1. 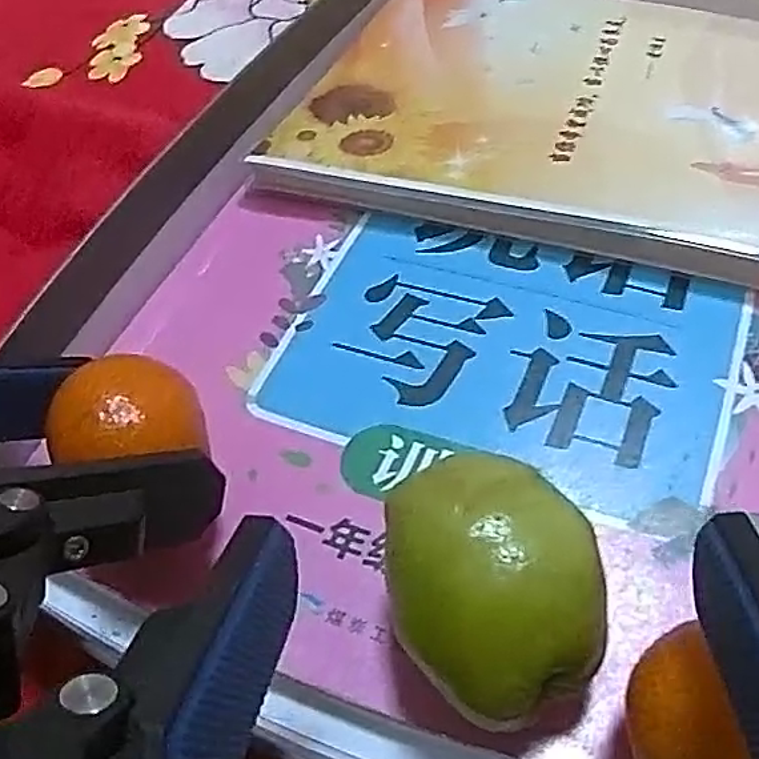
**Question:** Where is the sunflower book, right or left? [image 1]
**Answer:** Right.

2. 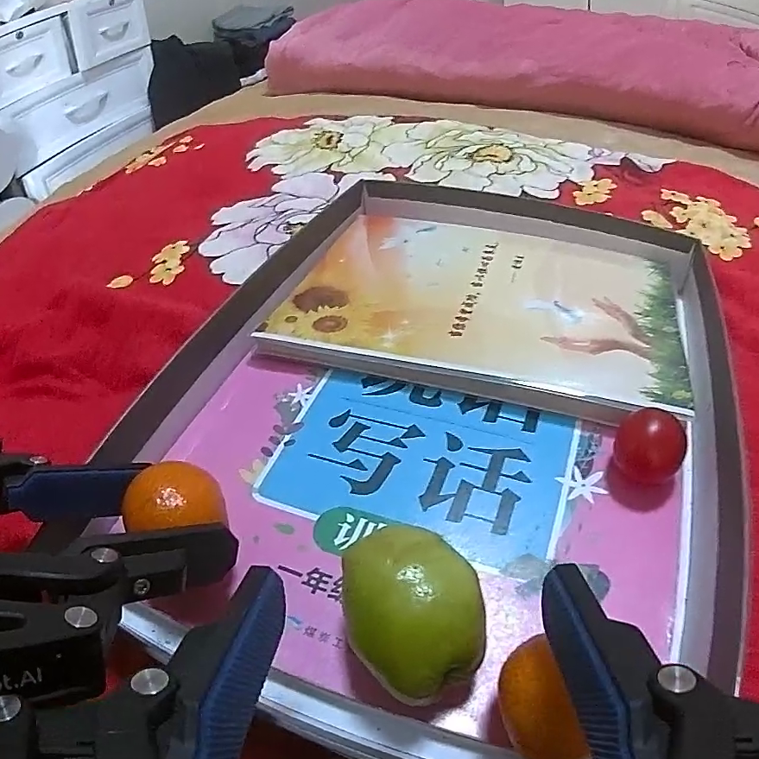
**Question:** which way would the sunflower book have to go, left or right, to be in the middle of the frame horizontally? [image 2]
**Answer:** Left.

